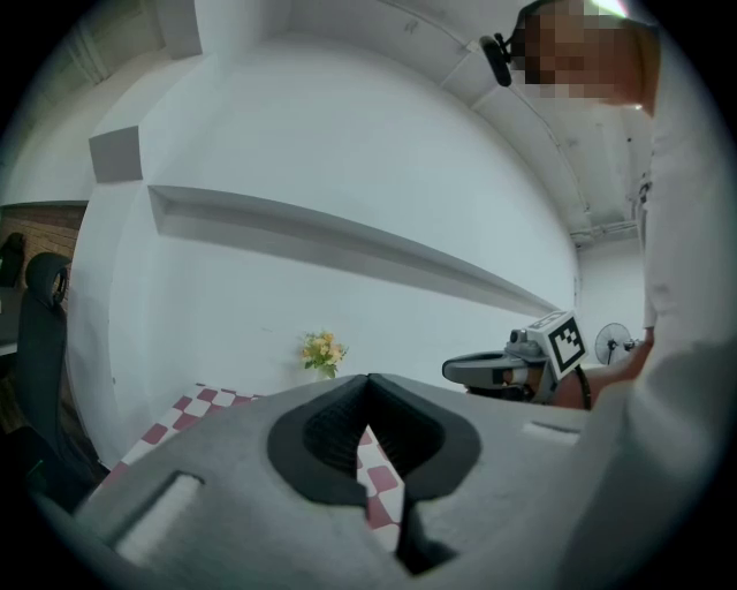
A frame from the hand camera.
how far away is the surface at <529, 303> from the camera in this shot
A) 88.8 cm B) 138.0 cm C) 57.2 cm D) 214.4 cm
B
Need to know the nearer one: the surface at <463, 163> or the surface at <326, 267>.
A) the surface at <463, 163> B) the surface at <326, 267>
B
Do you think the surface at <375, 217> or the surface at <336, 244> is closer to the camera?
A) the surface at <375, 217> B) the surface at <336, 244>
A
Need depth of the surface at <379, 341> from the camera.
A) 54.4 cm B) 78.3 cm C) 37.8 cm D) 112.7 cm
B
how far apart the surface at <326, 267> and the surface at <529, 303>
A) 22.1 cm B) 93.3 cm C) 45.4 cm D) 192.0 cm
D
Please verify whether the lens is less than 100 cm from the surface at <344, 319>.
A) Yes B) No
A
